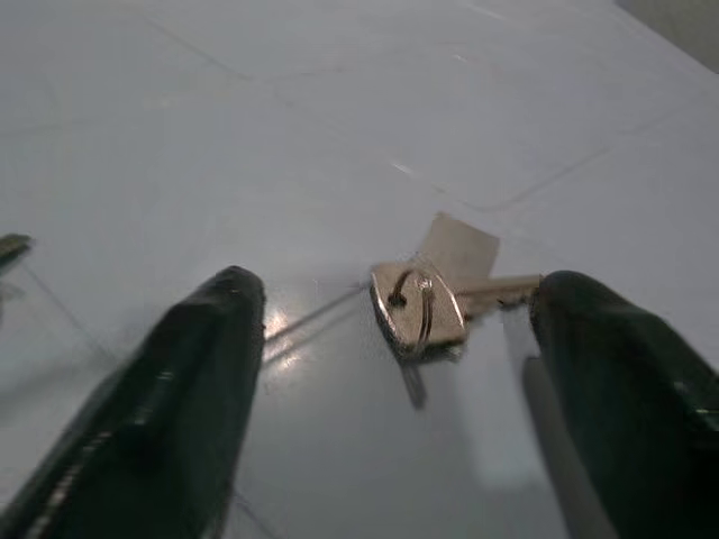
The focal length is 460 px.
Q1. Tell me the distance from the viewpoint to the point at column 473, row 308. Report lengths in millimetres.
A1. About 120 mm from the camera.

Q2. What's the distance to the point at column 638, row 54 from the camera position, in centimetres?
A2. 33.6 cm or so.

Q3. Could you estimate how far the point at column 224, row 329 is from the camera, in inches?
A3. Estimated at 3.0 in.

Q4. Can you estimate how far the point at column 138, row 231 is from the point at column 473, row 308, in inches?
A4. It comes to 3.6 in.

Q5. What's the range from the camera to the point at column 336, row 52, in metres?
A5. That's 0.238 m.

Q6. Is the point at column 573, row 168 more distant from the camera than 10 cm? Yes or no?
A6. yes

